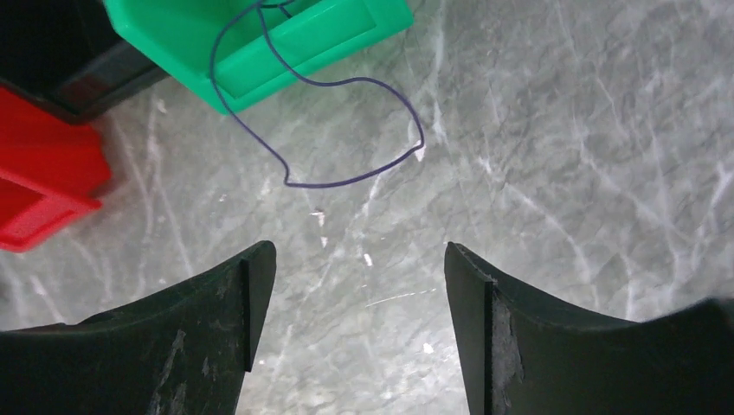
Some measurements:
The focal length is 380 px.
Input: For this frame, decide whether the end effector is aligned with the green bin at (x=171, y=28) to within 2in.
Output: No.
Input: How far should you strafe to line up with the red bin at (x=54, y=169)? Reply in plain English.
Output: It comes to 8.6in to the left.
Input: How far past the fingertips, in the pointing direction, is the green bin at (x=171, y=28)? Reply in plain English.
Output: 4.2in forward.
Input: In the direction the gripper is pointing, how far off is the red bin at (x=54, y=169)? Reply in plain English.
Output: It's 4.1in.
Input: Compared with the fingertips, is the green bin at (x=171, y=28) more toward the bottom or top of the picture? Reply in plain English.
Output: The green bin at (x=171, y=28) is nearer the top of the picture than the fingertips.
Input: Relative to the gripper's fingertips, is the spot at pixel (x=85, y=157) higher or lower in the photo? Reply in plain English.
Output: In the photo, the spot at pixel (x=85, y=157) appears higher than the gripper's fingertips.
